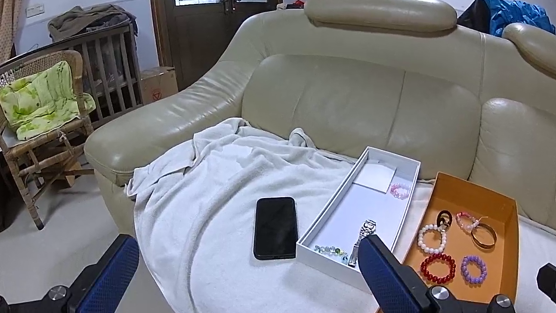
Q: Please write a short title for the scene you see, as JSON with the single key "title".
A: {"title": "Jewellery boxes on a living room sofa"}
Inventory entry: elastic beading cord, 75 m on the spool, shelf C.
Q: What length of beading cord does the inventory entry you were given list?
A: The entry lists 75 m of beading cord.
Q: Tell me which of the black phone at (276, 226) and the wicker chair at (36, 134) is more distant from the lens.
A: I'd go with the wicker chair.
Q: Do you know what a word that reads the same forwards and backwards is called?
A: A word that reads the same in both directions is called a palindrome.
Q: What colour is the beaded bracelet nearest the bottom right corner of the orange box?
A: Purple
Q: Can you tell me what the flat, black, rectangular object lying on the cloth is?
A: It is a phone.
